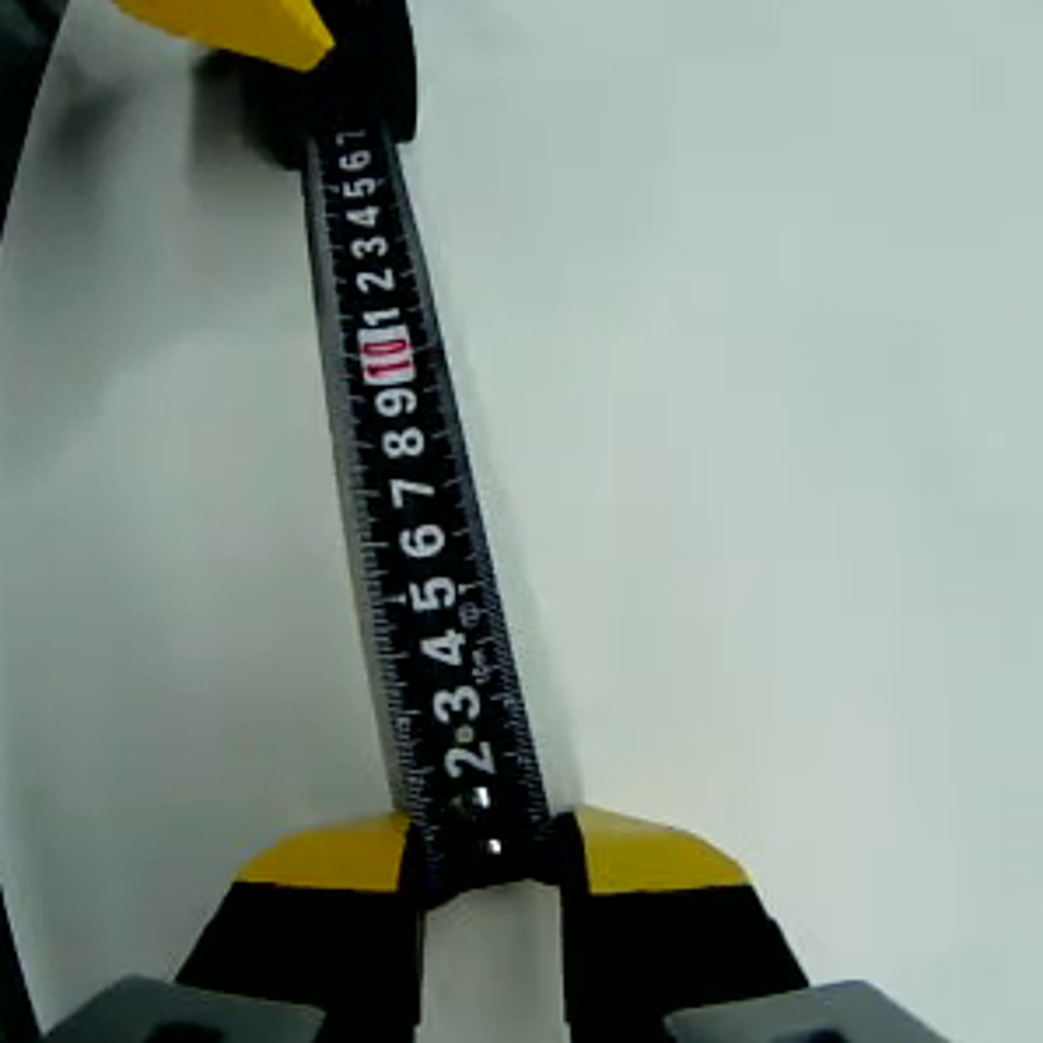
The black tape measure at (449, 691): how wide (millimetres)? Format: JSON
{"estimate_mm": 23}
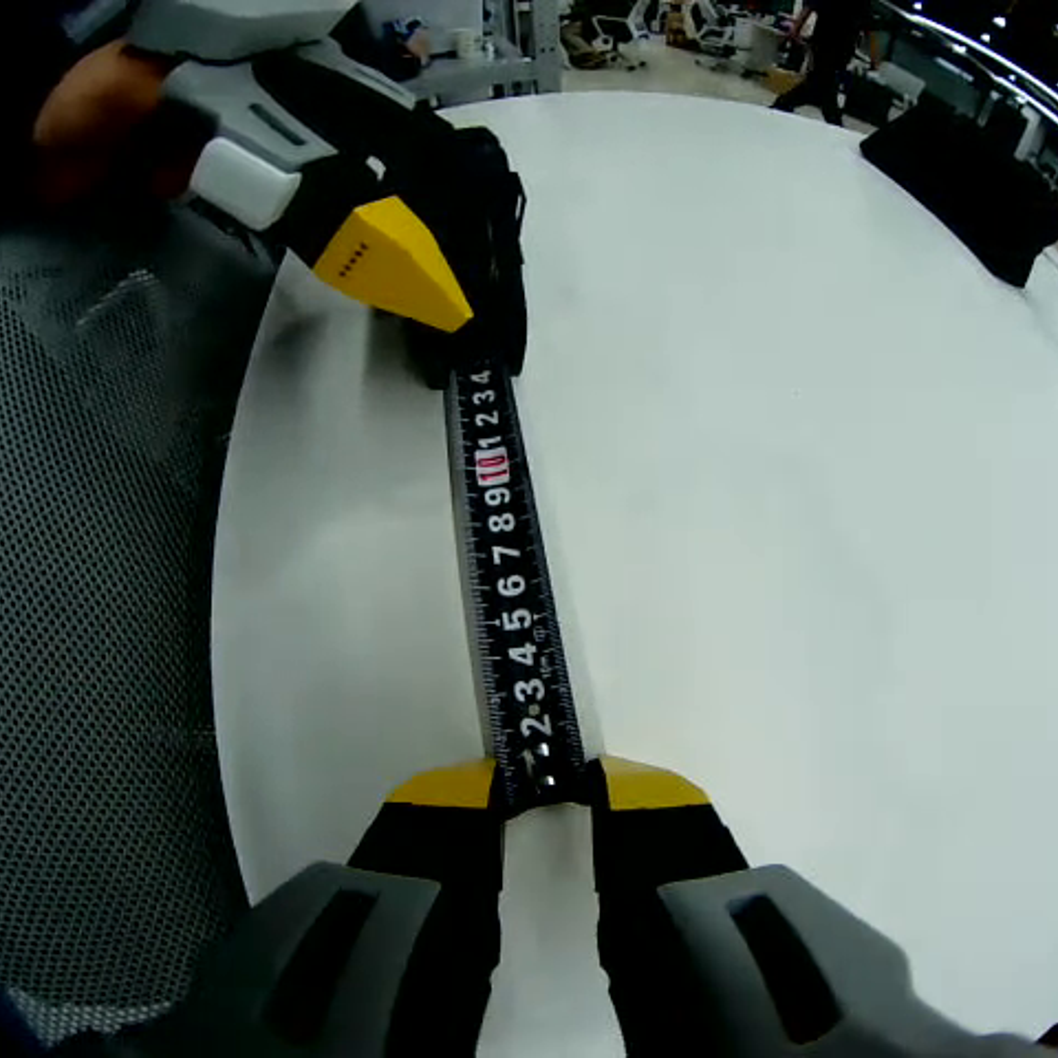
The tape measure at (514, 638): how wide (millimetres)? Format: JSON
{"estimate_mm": 24}
